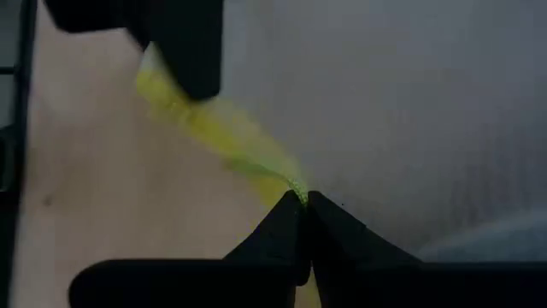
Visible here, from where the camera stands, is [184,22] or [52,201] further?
[52,201]

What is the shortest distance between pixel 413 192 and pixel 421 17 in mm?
93

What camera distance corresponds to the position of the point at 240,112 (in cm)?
16.1

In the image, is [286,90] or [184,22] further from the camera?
[286,90]

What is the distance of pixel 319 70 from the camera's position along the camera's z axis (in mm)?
154

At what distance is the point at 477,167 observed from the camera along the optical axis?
12.0cm

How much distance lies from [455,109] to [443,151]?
0.02 meters

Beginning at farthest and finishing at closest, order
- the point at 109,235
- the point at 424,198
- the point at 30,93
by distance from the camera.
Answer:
the point at 30,93, the point at 109,235, the point at 424,198

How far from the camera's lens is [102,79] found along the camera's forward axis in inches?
8.00

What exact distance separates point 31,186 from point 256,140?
0.574ft

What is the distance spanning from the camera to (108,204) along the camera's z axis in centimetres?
17.4

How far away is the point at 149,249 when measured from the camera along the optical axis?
157mm

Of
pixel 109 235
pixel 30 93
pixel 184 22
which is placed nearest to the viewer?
pixel 184 22

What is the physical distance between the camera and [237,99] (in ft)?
0.54

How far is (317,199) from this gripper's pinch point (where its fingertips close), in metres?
0.02

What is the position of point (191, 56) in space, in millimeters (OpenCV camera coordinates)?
(-26, -32, 89)

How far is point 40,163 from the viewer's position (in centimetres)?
20.1

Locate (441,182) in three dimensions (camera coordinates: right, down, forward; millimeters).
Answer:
(74, 12, 123)

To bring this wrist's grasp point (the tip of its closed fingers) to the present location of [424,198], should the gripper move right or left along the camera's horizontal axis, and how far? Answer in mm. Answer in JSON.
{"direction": "right", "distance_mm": 56}

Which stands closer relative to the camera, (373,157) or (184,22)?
(184,22)

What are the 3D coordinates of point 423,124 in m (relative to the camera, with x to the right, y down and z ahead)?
(0.071, -0.015, 0.131)

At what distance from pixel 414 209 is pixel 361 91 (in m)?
0.06

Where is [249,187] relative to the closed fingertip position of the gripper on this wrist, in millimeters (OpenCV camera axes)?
(-24, -1, 39)

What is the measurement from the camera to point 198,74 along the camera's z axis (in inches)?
3.58

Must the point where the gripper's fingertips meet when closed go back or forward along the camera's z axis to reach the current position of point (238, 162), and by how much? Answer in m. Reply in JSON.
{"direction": "forward", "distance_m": 0.044}

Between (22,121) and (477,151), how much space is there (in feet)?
0.99

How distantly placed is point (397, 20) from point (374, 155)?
76 millimetres
